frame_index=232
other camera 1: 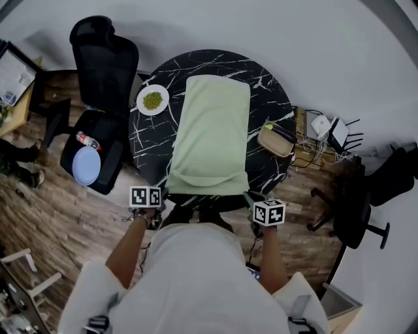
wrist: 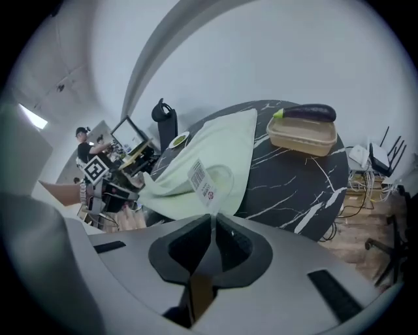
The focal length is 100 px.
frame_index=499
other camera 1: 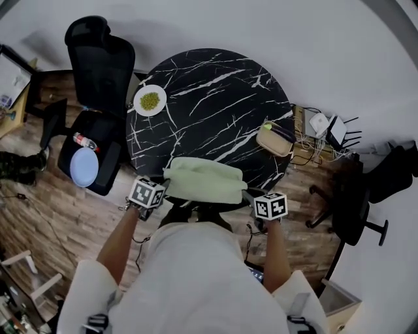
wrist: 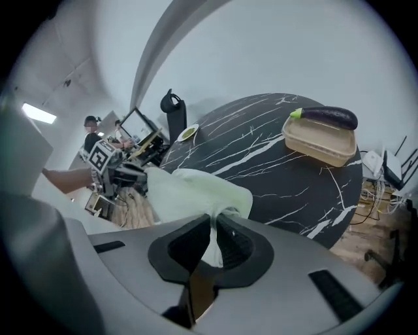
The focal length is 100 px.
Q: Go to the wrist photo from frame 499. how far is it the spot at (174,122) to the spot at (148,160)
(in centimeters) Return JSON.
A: {"value_cm": 54.8}
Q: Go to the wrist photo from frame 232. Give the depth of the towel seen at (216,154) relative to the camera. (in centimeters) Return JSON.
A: {"value_cm": 32.2}
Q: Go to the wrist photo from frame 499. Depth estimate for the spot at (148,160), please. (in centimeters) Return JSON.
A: {"value_cm": 100.9}
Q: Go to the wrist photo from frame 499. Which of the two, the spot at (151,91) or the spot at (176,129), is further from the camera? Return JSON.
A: {"value": "spot at (151,91)"}
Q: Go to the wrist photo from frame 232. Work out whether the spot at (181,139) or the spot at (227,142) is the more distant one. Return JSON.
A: {"value": "spot at (181,139)"}
